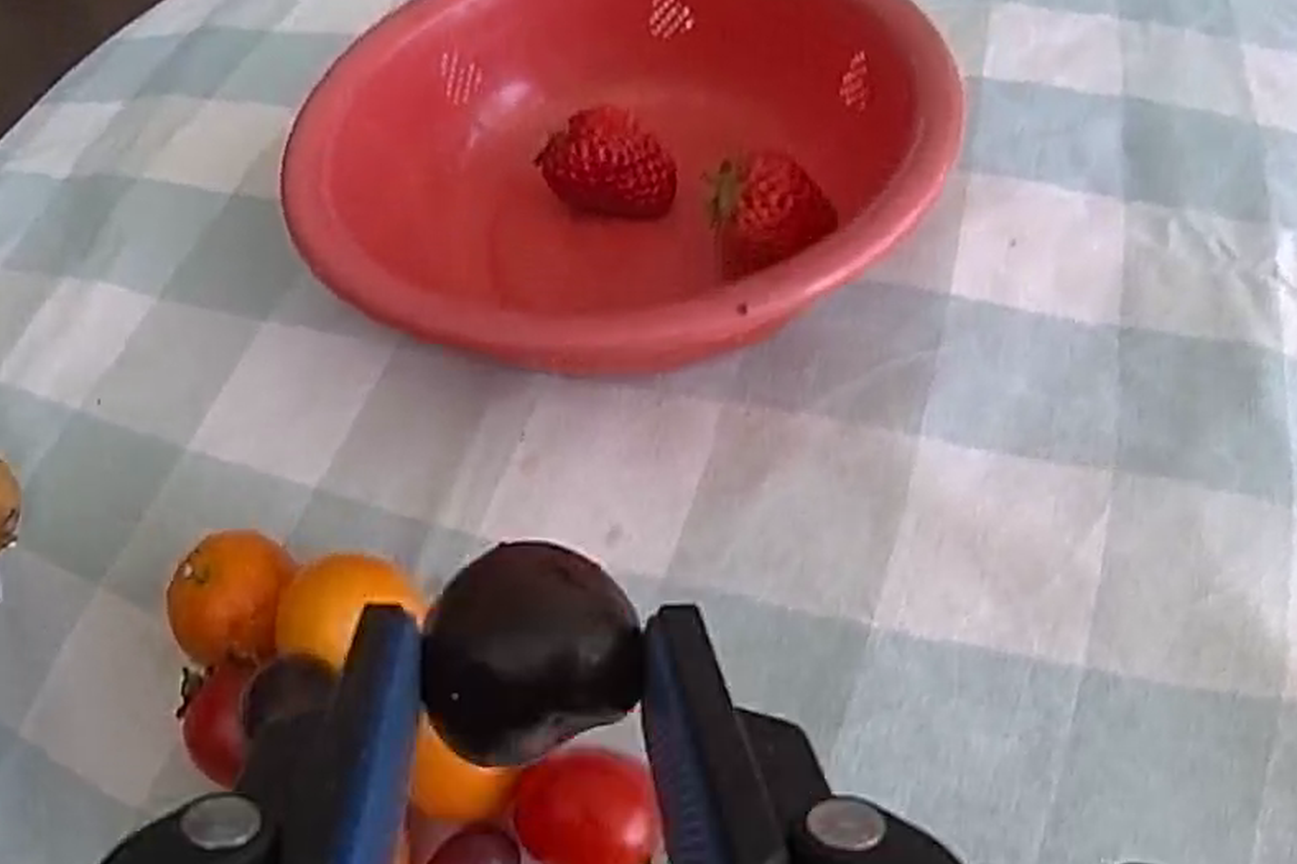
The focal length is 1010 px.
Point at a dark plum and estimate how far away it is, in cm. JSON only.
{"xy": [535, 672], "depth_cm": 11.5}
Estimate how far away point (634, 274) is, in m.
0.31
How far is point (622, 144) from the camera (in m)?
0.31
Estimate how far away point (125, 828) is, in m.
0.24
